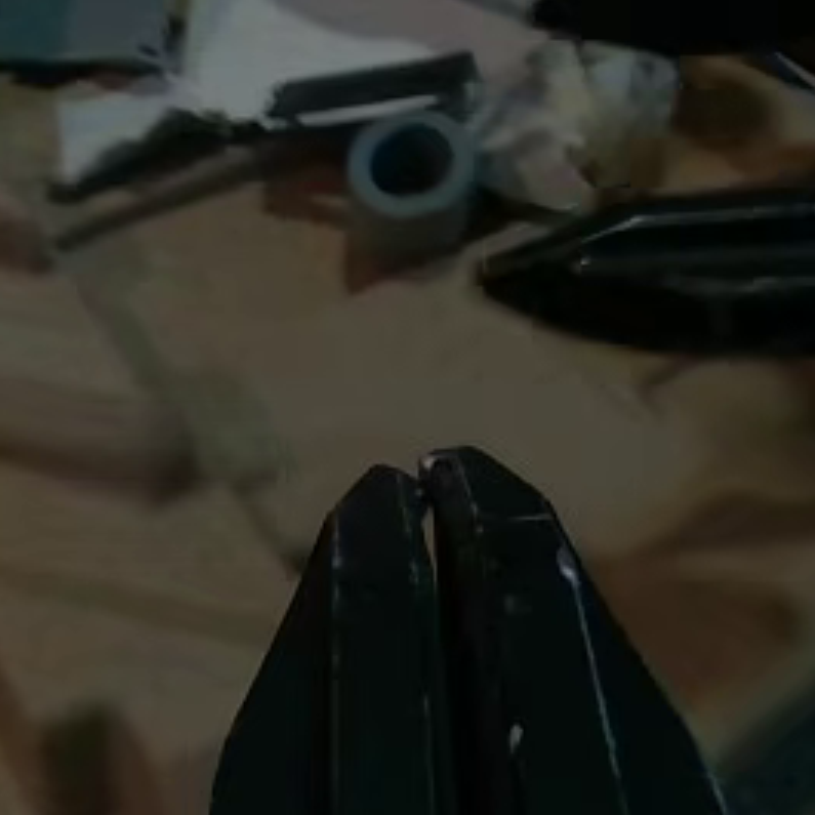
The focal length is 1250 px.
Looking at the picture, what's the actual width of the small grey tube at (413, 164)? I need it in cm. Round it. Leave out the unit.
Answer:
3
